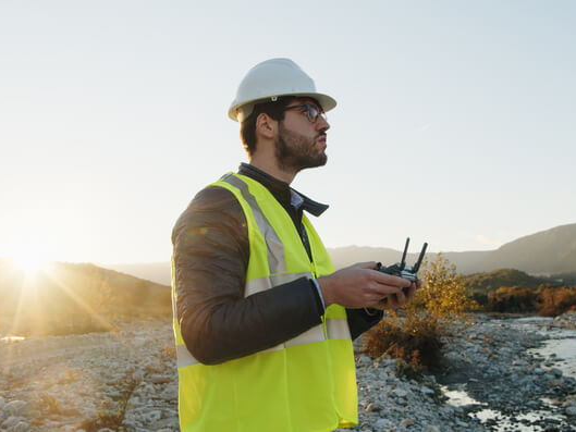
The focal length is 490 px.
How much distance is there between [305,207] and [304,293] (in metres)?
0.73

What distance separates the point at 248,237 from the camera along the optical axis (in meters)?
1.60

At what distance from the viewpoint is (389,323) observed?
48.3 feet

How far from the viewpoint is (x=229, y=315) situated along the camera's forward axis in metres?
1.37

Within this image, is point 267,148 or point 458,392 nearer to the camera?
point 267,148

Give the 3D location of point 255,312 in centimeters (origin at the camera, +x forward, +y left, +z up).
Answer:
(138, 9, -27)

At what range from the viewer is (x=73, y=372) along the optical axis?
32.7ft

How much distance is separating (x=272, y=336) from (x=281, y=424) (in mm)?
340

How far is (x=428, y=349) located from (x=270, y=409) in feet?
43.3

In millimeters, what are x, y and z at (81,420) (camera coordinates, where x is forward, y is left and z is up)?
(6690, 2809, -2779)

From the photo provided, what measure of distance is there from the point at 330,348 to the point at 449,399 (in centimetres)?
1021

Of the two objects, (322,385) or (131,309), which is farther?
(131,309)

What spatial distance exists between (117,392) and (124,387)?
54 cm

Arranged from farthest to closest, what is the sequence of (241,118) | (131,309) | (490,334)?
1. (131,309)
2. (490,334)
3. (241,118)

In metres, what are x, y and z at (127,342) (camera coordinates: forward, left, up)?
(17.25, 5.61, -4.42)

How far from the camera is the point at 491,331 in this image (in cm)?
2277

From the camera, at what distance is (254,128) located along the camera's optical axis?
6.77ft

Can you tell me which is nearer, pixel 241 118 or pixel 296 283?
pixel 296 283

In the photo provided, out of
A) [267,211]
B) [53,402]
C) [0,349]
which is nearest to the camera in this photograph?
[267,211]

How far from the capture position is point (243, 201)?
5.37 ft

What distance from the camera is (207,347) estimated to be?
139 centimetres

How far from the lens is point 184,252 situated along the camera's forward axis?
4.94 feet

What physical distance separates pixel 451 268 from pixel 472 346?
4.46 m
